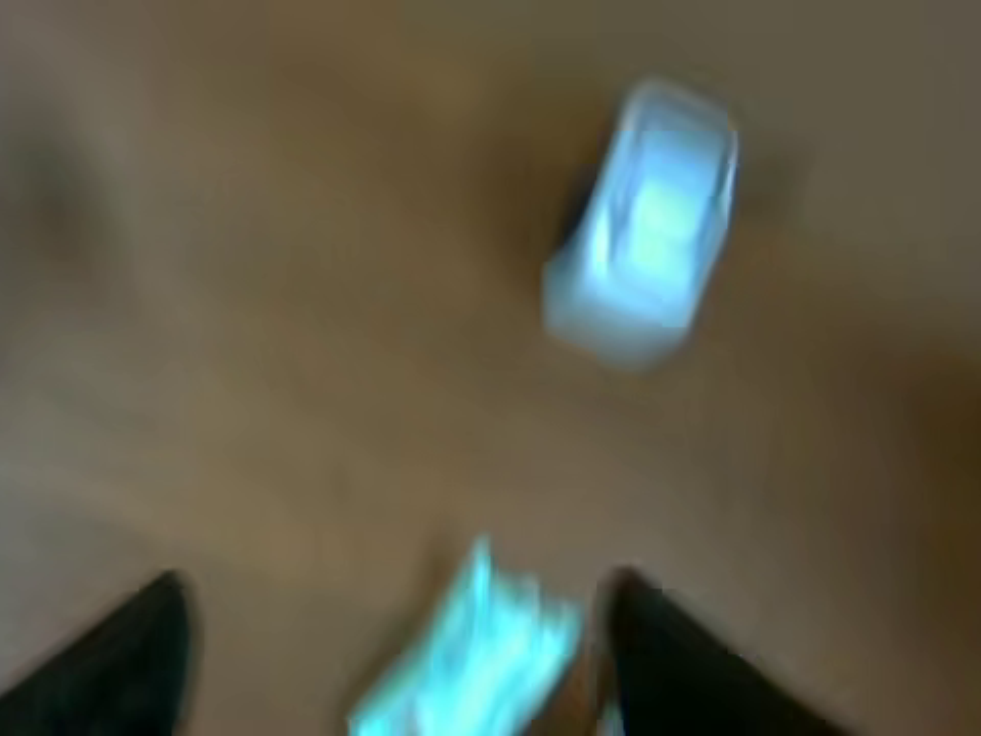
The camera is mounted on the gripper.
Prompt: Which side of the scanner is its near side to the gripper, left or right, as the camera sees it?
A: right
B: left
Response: B

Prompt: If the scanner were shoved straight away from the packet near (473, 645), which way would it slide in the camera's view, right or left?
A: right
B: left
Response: A

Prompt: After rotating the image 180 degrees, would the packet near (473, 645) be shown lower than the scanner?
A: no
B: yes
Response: A

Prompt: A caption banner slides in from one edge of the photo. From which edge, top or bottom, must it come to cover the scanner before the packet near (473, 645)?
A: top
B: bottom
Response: A

